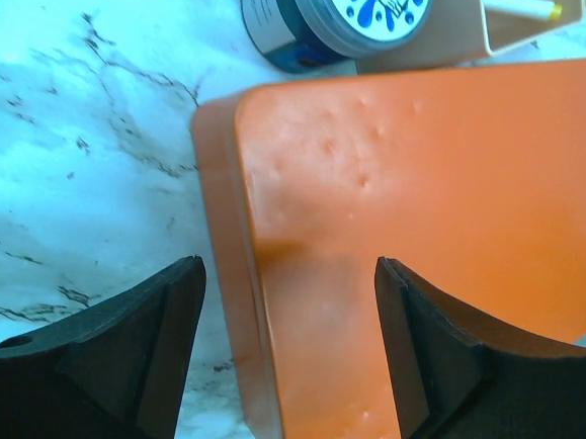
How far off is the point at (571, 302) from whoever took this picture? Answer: 26.6 centimetres
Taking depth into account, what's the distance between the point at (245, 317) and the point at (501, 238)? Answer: 14.5 centimetres
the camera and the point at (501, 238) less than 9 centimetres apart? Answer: no
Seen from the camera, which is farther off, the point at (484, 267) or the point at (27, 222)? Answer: the point at (484, 267)
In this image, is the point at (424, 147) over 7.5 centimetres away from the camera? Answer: yes
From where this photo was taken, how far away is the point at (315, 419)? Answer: 17.6 centimetres
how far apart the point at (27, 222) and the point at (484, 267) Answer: 22.4 centimetres
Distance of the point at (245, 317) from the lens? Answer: 18.0 centimetres
